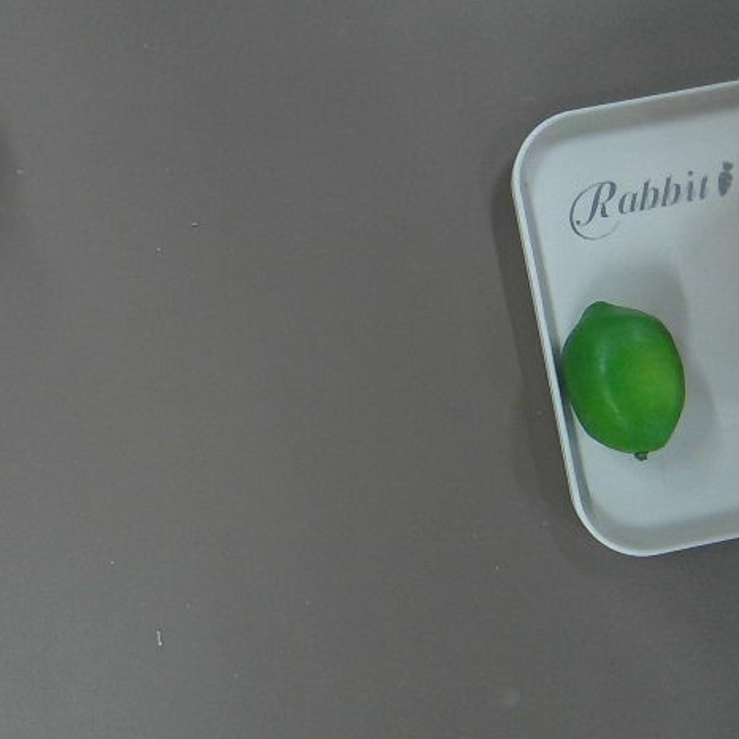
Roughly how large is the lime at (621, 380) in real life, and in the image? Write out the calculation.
Actual size ≈ 6.1 cm
Edges: (599, 439), (648, 314)
Apparent size = √((648 − 599)² + (439 − 314)²) = 134 px
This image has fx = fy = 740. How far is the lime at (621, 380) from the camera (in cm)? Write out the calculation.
Depth = focal length × actual size ÷ apparent size = 740 × 6.1 ÷ 134 = 33.7 cm
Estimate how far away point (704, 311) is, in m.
0.374
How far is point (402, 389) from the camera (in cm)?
37.2
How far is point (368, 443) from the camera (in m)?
0.372
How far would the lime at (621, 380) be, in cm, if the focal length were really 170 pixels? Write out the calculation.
Depth = focal length × actual size ÷ apparent size = 170 × 6.1 ÷ 134 = 7.7 cm
